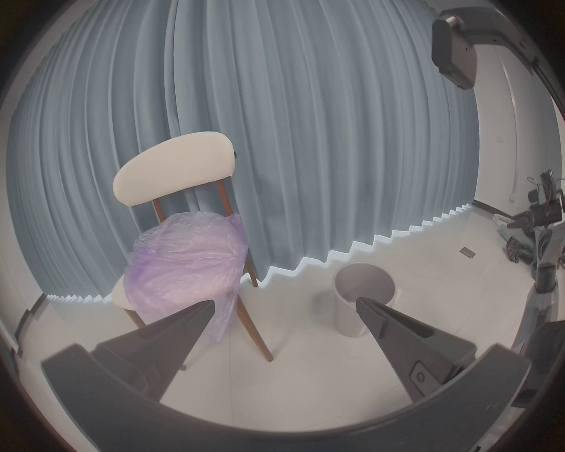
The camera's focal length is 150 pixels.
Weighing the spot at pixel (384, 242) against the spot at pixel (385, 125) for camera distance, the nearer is the spot at pixel (385, 125).
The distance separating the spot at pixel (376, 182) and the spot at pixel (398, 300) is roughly 64.3 cm.
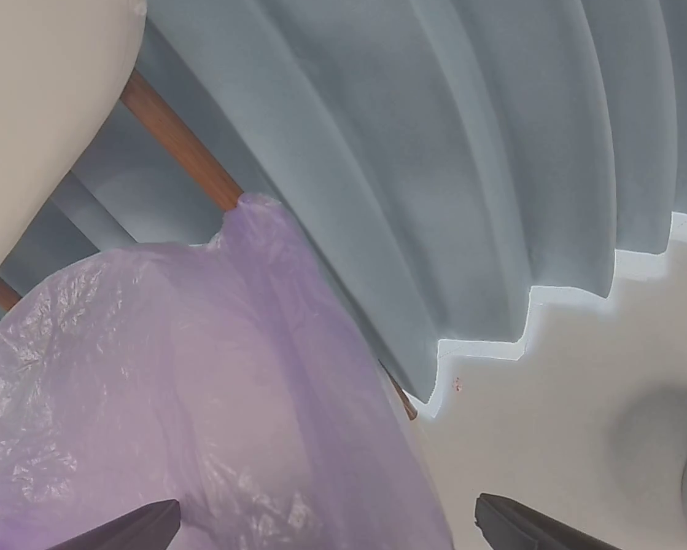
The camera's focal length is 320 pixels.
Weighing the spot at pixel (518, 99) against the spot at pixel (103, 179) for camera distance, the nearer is the spot at pixel (103, 179).
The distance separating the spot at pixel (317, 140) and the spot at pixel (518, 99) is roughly 28.6 cm.
